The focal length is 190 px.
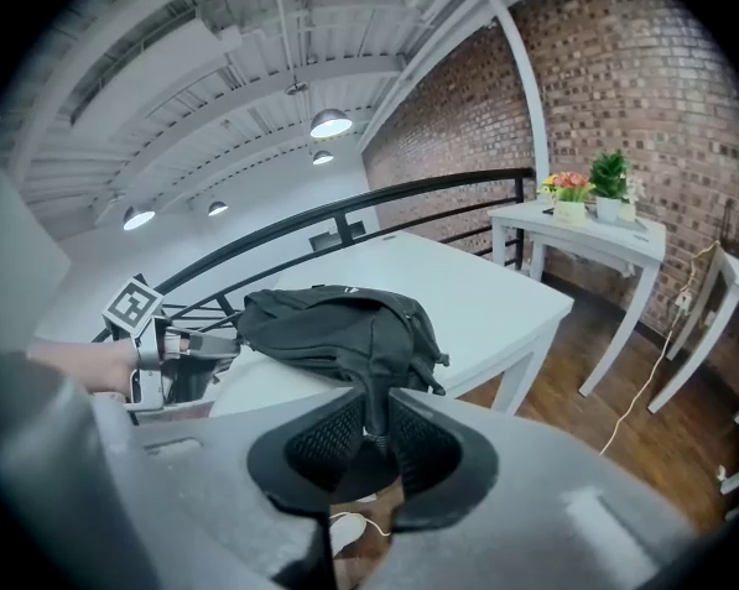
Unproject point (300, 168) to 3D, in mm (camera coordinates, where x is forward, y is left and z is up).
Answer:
(4921, 2136, 3839)

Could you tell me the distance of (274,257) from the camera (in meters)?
5.52

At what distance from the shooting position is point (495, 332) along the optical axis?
0.740 ft

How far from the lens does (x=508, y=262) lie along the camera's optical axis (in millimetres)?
1438

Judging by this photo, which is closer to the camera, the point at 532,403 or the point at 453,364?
the point at 453,364

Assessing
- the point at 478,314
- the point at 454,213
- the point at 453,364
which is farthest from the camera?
the point at 454,213

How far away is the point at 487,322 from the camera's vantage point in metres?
0.25

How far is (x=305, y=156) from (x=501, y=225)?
6.11m

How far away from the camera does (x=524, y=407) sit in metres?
0.66

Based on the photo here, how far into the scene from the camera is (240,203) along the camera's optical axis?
4.80 meters

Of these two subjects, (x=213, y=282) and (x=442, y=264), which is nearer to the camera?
(x=442, y=264)

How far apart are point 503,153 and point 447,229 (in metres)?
1.46

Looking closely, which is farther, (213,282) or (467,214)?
(213,282)

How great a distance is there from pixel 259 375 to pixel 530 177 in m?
2.07

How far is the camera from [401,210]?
415.4 centimetres

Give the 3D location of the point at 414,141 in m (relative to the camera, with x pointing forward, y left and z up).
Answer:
(2.512, -0.706, 2.518)

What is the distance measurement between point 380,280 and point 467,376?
0.31 m

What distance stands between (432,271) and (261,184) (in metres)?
6.43

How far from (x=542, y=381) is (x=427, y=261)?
37.42 inches

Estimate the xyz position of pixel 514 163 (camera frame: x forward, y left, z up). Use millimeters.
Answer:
(1203, -1282, 1183)

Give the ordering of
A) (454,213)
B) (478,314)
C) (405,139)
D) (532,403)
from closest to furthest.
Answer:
(478,314) → (532,403) → (454,213) → (405,139)

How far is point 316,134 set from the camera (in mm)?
1839

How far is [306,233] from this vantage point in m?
5.63
